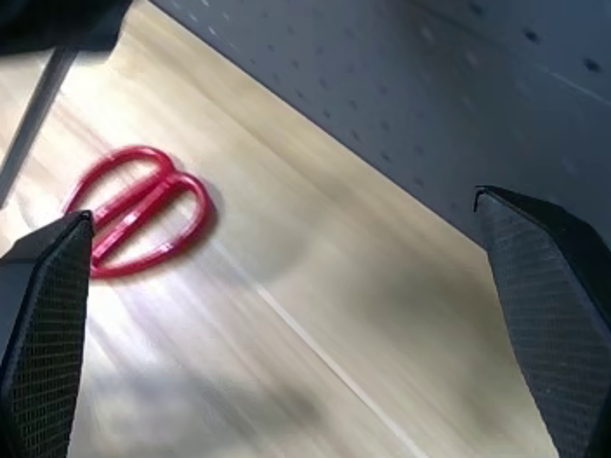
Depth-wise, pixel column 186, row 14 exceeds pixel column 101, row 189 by 6 cm.
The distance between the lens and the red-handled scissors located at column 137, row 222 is 36 cm.
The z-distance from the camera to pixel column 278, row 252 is 34 cm.
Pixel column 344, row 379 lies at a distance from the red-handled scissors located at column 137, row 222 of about 14 cm.
